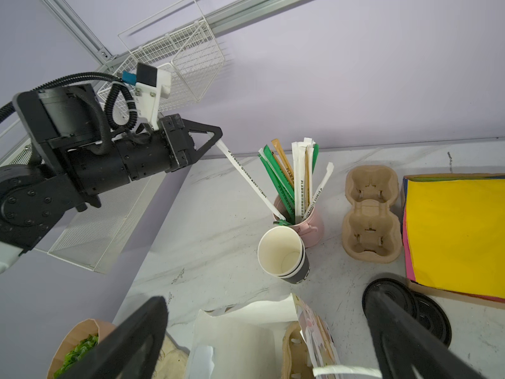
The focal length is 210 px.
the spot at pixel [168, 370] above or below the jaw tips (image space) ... below
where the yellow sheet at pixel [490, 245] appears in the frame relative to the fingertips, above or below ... above
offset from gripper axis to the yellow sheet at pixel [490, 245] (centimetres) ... 36 right, then 15 down
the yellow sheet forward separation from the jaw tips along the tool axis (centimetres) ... 21
